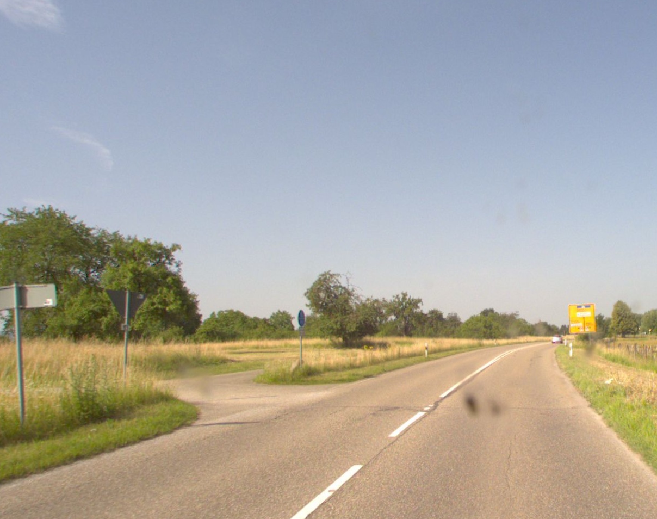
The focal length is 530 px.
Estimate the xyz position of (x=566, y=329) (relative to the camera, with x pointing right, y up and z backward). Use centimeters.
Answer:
(2806, -777, -5773)

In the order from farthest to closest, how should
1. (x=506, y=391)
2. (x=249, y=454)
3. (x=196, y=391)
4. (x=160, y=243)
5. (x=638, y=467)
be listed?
(x=160, y=243)
(x=196, y=391)
(x=506, y=391)
(x=249, y=454)
(x=638, y=467)

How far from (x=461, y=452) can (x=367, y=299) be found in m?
43.5

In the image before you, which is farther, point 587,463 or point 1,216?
point 1,216

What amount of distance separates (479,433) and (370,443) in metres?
1.78

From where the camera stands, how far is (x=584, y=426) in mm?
7982

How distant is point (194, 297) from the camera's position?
4079cm

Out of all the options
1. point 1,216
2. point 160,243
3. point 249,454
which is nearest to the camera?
point 249,454

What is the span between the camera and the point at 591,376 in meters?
16.2

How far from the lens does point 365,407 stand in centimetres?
1196

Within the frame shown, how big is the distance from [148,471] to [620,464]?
5.68 meters

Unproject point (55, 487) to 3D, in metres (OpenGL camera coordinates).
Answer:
(-2.75, -2.42, -6.37)

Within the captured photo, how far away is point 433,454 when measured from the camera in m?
6.62

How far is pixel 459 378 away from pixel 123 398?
37.2 feet

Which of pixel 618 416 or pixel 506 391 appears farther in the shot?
pixel 506 391

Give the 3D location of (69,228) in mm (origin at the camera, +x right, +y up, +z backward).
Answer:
(-25039, 2512, -65687)

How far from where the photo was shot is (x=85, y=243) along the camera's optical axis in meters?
66.7

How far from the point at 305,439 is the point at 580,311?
189ft

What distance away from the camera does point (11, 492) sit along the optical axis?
6.32 meters

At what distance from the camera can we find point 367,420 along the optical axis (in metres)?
9.77

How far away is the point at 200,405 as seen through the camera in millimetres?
13598

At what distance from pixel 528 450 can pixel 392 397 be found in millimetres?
7257

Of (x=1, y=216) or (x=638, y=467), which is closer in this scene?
(x=638, y=467)
